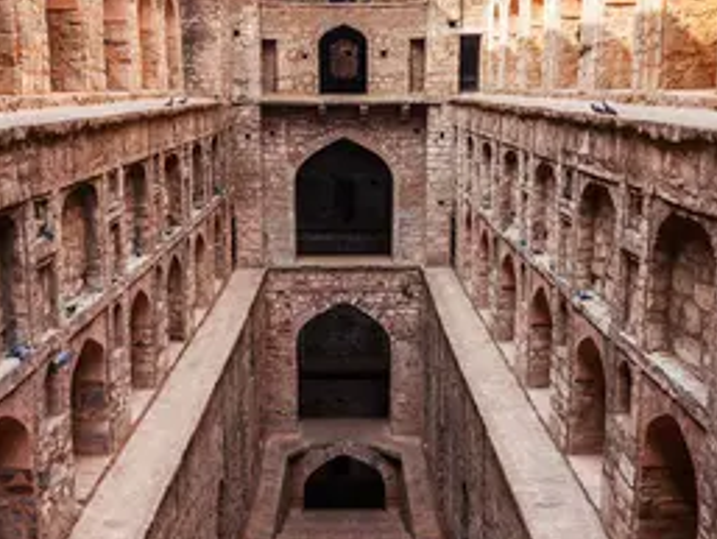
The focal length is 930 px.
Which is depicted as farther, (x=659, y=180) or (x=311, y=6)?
(x=311, y=6)

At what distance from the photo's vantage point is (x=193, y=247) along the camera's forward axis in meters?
14.0

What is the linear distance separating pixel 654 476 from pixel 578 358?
1973mm

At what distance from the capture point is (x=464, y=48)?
2005 centimetres

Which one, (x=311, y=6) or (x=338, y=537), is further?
(x=311, y=6)

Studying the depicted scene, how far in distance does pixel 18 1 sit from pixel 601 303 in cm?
608

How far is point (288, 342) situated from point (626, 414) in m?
11.5

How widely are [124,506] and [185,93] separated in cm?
996

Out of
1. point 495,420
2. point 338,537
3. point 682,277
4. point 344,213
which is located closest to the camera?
point 682,277

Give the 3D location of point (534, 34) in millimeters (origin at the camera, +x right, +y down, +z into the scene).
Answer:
(2627, -3513, 14021)

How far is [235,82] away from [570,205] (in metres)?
10.3

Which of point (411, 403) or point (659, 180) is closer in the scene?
point (659, 180)

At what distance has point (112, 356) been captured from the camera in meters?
9.20

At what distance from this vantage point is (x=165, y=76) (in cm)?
1528

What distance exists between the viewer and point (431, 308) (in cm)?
1638

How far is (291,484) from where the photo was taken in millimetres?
16804

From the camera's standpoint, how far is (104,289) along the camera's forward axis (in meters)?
9.04

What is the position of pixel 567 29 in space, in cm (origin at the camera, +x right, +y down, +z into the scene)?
(273, -314, 1225)

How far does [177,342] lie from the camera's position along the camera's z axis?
1302cm

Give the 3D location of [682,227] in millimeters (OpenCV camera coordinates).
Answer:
(2243, -292, 6531)

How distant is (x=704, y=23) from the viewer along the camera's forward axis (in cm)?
847

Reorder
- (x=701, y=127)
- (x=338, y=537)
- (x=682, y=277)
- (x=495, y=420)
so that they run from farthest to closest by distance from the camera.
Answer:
(x=338, y=537) → (x=495, y=420) → (x=682, y=277) → (x=701, y=127)

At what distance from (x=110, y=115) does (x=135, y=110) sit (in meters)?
1.28
